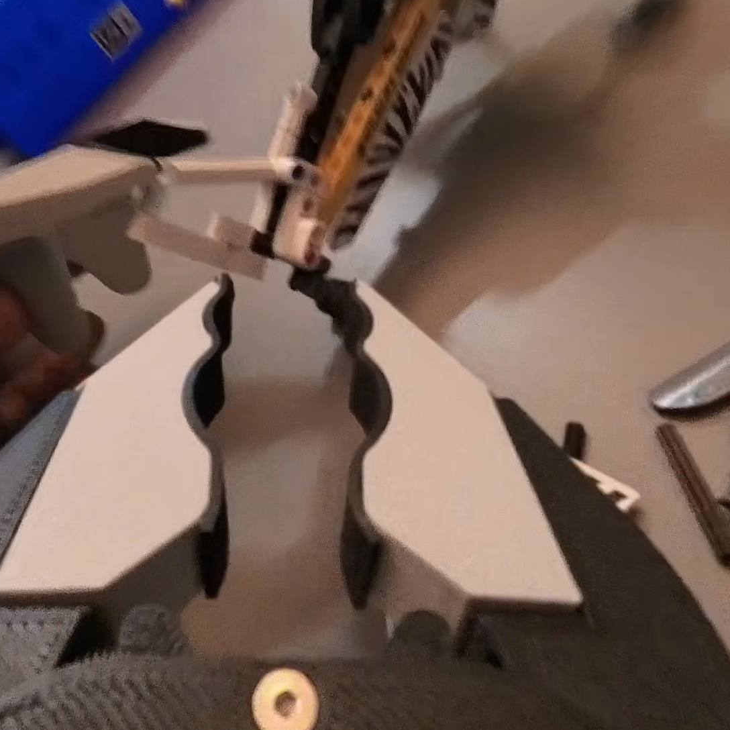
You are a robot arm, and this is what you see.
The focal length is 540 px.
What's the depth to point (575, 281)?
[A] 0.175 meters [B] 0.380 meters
A
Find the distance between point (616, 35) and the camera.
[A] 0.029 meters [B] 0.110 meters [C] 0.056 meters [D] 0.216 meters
D
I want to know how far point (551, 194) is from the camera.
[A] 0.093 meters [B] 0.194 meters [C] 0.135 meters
B
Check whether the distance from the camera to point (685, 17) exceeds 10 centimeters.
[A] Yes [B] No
A
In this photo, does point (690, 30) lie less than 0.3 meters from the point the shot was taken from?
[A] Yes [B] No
A
